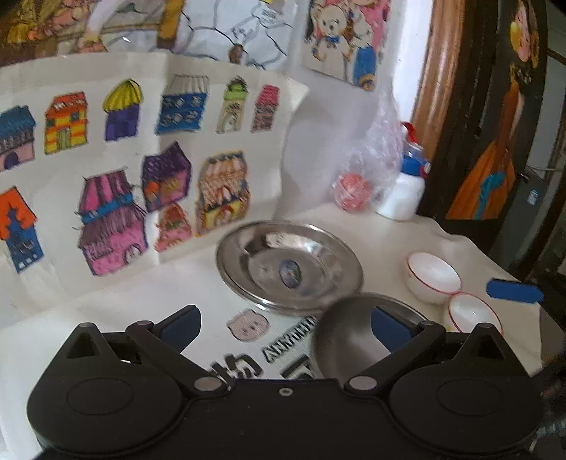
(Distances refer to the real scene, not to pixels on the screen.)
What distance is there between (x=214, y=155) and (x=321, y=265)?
0.18 m

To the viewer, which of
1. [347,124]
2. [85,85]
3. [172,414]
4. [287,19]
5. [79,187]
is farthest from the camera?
[347,124]

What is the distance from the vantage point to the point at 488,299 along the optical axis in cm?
33.8

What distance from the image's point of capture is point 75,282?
0.693 feet

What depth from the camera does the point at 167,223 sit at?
0.907 feet

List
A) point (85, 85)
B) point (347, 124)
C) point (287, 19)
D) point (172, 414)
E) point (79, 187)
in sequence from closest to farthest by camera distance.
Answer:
point (172, 414)
point (85, 85)
point (79, 187)
point (287, 19)
point (347, 124)

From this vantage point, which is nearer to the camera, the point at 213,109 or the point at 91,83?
the point at 91,83

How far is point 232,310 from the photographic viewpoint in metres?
0.26

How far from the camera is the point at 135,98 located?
18.0cm

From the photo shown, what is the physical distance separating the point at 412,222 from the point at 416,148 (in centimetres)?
15.7

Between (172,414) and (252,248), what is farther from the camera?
(252,248)

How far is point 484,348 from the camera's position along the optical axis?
0.07m

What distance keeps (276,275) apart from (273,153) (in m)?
0.17

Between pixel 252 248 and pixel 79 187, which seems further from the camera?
pixel 252 248

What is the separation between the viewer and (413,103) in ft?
1.64

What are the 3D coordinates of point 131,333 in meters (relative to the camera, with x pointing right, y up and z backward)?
(-0.054, -0.031, -0.078)

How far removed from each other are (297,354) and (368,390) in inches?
7.28

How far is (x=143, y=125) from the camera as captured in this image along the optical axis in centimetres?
20.1

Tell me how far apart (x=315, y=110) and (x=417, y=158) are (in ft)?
0.75

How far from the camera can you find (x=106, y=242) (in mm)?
228

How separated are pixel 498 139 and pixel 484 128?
0.509ft

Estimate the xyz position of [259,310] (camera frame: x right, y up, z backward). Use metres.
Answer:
(-0.026, -0.068, -0.265)

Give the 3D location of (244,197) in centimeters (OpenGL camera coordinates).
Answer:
(-5.4, 6.3, -34.8)
